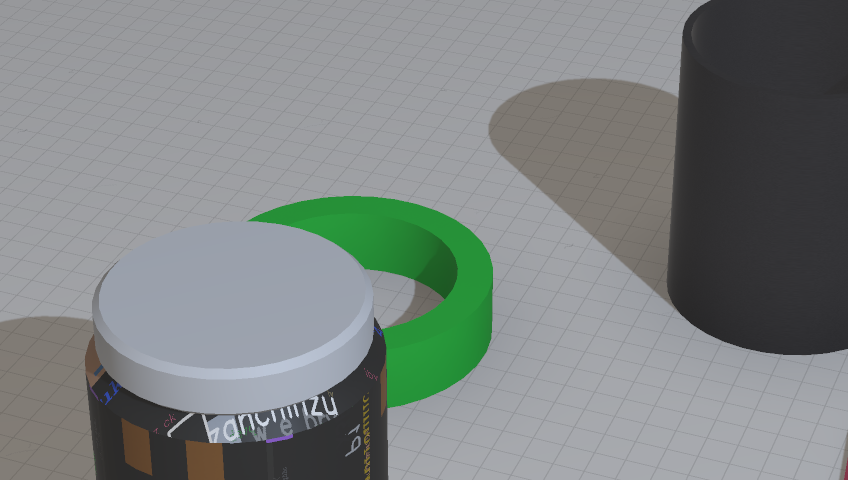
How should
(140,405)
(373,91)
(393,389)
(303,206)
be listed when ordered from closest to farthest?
(140,405), (393,389), (303,206), (373,91)

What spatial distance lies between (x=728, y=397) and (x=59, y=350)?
23.3 cm

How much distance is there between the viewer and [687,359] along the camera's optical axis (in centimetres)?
80.1

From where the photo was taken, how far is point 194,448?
60.3 cm

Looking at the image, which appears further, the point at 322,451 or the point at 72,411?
the point at 72,411

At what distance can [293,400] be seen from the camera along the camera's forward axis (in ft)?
1.979

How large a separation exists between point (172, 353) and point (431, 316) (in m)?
0.193

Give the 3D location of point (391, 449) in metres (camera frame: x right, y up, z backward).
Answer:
(-0.011, -0.069, -0.758)

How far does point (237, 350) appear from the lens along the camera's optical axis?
0.602 metres

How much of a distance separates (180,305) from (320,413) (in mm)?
49

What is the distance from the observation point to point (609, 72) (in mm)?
979

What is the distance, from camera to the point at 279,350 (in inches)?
23.69

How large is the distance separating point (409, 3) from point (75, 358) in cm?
29.8

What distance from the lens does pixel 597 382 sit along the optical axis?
0.789 meters

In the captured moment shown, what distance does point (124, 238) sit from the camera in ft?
2.849

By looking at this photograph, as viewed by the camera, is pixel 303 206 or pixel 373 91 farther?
pixel 373 91

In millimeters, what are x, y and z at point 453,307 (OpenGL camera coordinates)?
(10, -23, -786)

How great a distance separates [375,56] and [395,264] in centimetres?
17.2

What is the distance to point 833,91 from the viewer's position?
0.834 metres

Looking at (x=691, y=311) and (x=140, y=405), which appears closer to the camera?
(x=140, y=405)

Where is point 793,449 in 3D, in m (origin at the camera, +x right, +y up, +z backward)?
(0.121, -0.069, -0.757)

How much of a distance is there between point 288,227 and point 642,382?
0.185 metres

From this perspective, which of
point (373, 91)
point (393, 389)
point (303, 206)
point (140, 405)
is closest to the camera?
point (140, 405)
